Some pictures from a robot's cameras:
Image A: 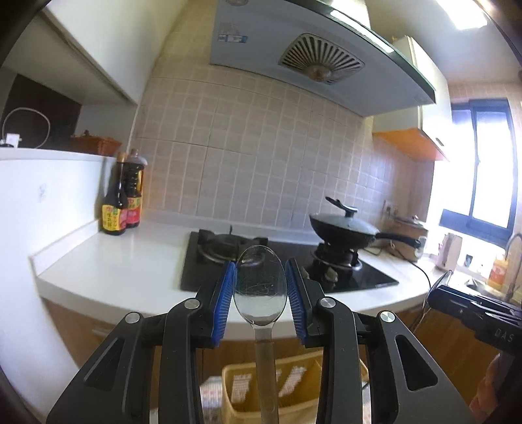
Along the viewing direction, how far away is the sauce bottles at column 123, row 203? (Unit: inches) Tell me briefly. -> About 21.3 in from the camera.
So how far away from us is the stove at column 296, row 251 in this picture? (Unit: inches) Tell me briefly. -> Looks like 31.0 in.
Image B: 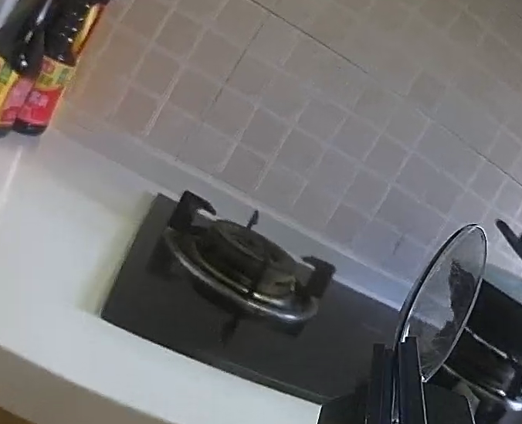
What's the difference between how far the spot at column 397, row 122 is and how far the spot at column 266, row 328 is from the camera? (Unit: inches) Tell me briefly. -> Estimated 14.4 in.
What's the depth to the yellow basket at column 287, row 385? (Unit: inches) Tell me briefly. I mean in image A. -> Estimated at 8.9 in.
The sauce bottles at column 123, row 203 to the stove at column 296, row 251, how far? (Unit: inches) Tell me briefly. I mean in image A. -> approx 26.3 in
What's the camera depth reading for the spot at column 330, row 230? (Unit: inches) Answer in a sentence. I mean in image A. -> It's about 26.3 in away.
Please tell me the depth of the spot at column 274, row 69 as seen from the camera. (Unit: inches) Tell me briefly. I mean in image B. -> Maybe 32.3 in.
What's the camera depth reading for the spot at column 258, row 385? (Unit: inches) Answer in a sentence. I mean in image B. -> It's about 15.0 in away.
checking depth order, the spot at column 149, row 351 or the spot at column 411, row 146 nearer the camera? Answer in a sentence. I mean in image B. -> The spot at column 149, row 351 is closest.
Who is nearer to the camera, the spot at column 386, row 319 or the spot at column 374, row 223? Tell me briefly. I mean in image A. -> The spot at column 386, row 319, I think.
